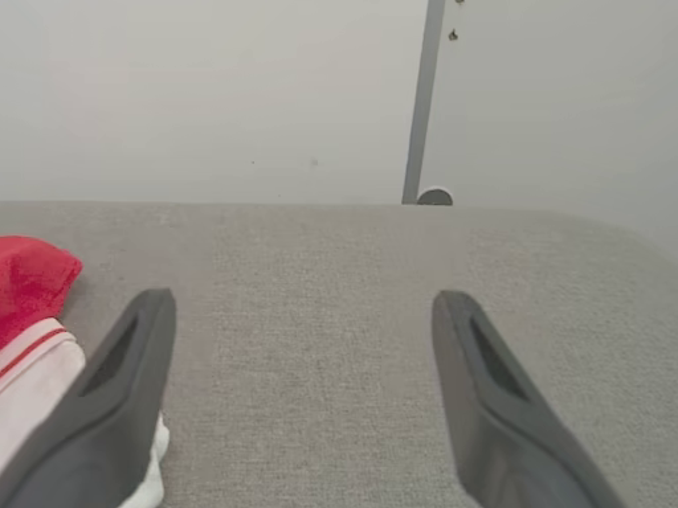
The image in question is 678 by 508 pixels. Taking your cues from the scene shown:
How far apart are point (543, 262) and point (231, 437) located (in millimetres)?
264

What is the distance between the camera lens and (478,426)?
0.085 m

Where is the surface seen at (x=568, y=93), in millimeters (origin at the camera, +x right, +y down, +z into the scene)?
(268, -188, 763)

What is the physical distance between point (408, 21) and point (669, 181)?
1.450 feet

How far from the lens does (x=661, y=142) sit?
32.15 inches

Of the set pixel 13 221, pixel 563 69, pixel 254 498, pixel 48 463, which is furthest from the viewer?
pixel 563 69

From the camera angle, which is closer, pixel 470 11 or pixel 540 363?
pixel 540 363

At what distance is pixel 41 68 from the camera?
1.945ft

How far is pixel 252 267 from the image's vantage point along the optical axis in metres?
0.406

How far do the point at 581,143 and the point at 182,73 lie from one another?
488 mm

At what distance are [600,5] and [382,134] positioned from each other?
277mm

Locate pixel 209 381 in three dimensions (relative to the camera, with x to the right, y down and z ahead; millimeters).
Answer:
(-62, 61, 318)

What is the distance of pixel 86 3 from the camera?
56.9 cm

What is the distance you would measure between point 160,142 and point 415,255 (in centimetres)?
33.5

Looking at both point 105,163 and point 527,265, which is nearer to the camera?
point 527,265

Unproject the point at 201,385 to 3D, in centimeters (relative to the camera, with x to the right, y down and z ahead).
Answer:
(-6.5, 6.3, 31.4)

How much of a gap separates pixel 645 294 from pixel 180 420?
0.307 meters

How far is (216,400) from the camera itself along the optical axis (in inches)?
12.13

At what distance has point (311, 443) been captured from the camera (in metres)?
0.294

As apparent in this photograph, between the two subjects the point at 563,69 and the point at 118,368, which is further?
the point at 563,69

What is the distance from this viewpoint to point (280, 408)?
0.308 metres

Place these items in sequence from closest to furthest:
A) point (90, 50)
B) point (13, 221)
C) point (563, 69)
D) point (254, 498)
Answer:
point (254, 498) → point (13, 221) → point (90, 50) → point (563, 69)

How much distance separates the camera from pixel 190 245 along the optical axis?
1.395ft
